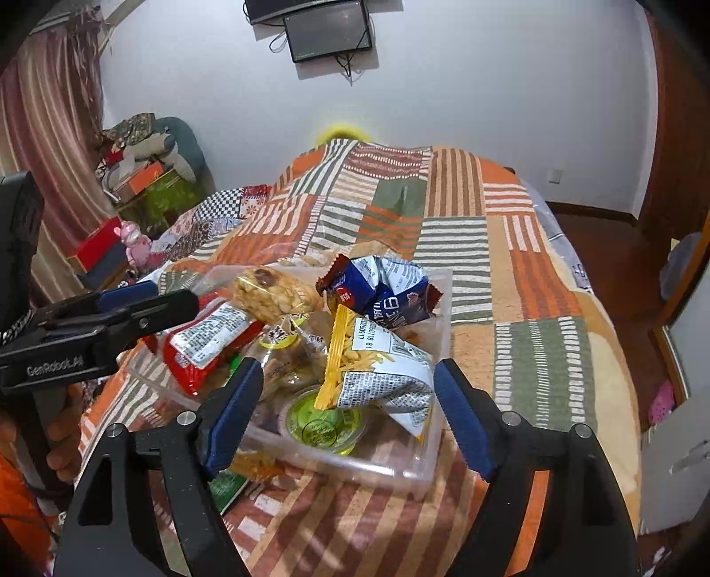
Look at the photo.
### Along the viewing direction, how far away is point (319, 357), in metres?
Approximately 0.172 m.

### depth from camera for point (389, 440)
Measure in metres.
It's roughly 0.182 m from the lens.

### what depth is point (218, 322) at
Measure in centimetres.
I'd estimate 21.3 cm.

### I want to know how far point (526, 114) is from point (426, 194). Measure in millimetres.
1178 mm

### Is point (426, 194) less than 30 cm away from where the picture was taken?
no

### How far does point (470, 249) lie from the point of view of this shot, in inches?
Approximately 15.6 in.

